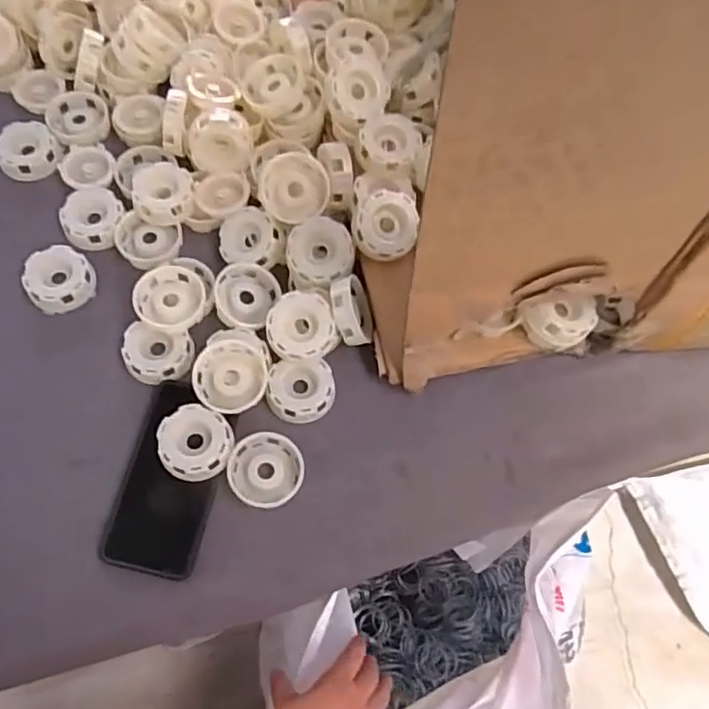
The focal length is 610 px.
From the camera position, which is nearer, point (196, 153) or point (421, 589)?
point (196, 153)

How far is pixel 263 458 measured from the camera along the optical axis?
49.9cm

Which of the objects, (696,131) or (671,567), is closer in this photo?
(696,131)

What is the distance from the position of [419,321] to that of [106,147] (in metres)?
0.382

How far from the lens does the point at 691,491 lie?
3.458ft

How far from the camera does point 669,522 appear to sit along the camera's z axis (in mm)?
1049

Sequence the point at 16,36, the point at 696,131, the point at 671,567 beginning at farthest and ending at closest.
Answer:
1. the point at 671,567
2. the point at 16,36
3. the point at 696,131

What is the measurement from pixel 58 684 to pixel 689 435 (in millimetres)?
993

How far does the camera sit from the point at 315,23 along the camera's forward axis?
2.123 ft

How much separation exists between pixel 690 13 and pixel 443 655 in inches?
24.09

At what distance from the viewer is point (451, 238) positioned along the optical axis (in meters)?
0.396

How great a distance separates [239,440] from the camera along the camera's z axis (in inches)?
19.75

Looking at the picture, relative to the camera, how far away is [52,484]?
1.665 ft

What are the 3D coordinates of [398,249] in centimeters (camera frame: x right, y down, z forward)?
(3.8, -9.3, 54.8)

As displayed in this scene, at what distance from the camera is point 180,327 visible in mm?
525

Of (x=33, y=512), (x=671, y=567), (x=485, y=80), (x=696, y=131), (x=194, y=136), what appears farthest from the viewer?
(x=671, y=567)

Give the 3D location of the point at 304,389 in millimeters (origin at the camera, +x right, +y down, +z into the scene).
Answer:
(-44, 32, 535)

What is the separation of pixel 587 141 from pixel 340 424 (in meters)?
0.293

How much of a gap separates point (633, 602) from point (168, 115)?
1.033 m

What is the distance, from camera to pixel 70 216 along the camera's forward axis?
0.573 metres

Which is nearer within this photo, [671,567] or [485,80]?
[485,80]

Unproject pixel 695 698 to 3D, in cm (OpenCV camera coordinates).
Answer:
(54.2, 54.9, 95.6)

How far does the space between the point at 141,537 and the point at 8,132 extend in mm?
432
